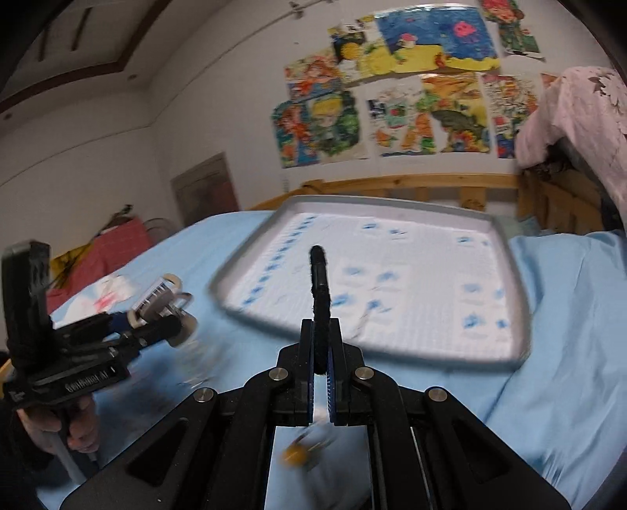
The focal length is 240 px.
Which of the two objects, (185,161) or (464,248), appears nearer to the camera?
(464,248)

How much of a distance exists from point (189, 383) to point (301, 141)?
3.898 feet

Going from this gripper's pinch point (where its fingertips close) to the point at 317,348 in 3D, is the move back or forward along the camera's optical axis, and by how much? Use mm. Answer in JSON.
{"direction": "back", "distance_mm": 30}

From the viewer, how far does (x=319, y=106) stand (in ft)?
3.214

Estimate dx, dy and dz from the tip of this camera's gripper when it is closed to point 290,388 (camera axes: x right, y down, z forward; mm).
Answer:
(-10, 7, -51)

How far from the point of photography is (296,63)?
2.957 ft

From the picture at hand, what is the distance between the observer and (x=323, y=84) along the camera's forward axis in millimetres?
909

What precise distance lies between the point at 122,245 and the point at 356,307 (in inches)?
81.47

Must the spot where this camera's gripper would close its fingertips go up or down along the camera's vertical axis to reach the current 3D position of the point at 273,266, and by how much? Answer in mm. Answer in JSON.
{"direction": "up", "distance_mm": 35}

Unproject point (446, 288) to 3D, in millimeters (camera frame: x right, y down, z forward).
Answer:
(143, 25, 237)

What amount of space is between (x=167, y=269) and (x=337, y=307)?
0.960 feet

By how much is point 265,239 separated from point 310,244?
0.074 meters

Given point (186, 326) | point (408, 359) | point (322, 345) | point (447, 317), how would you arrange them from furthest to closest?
point (447, 317) > point (408, 359) > point (186, 326) > point (322, 345)

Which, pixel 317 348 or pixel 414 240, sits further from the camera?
pixel 414 240

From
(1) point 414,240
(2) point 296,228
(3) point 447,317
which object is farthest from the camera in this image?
(2) point 296,228

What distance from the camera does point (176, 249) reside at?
1.355 ft

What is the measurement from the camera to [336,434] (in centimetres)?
14.6

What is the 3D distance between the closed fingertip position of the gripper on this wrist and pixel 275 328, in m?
0.113

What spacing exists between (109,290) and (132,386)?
0.252 m

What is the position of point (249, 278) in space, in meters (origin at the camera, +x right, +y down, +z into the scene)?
(-0.088, 0.017, 0.312)

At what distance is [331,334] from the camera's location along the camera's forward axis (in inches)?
4.07

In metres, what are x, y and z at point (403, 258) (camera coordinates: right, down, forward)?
(0.108, -0.009, 0.285)

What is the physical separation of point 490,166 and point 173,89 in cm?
232.0

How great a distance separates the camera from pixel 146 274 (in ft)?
1.191

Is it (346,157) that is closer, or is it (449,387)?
(449,387)

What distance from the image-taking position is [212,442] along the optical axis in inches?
2.12

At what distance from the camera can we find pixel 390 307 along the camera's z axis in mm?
235
